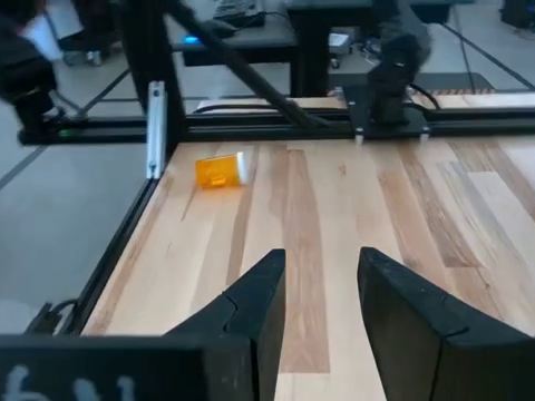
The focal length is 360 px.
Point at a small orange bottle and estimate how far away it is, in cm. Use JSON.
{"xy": [221, 172], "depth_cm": 50.3}
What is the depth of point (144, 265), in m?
0.402
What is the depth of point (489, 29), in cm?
402.9
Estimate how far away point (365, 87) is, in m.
0.725
